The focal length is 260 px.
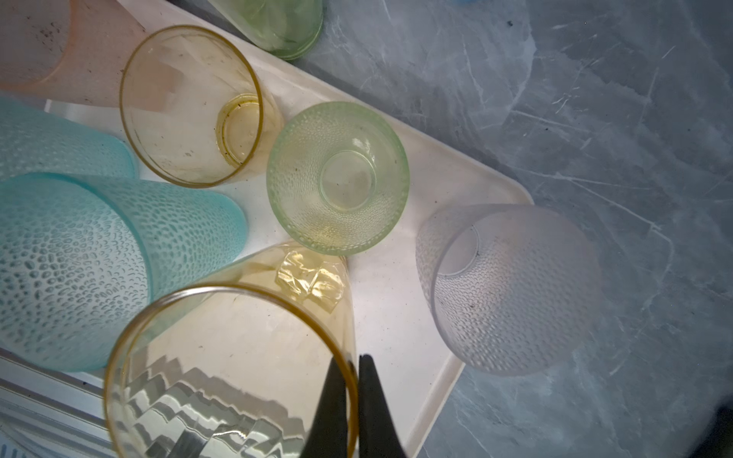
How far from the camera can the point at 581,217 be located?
212 millimetres

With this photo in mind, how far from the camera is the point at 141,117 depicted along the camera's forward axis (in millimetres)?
136

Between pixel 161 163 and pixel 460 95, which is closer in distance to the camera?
pixel 161 163

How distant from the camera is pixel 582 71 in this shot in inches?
7.81

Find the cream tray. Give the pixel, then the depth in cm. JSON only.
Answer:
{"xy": [396, 313], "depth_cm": 22.3}

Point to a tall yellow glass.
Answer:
[221, 357]

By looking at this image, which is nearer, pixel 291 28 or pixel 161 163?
pixel 161 163

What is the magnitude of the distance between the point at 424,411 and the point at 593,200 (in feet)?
0.728

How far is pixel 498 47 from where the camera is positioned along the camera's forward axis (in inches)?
7.78

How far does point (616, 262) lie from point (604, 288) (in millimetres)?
23

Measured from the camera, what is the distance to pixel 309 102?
0.202 m

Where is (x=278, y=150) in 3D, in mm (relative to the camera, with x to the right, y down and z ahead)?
(-40, -34, 130)

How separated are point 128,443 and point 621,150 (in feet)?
1.096

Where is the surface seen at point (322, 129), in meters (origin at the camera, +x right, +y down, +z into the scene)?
(-0.018, -0.044, 0.130)

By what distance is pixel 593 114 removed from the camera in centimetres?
20.2

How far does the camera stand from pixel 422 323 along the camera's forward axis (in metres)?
0.224

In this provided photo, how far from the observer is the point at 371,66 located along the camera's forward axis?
0.660 ft

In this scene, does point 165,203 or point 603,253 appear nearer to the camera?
point 165,203

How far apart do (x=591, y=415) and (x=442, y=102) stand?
0.968ft
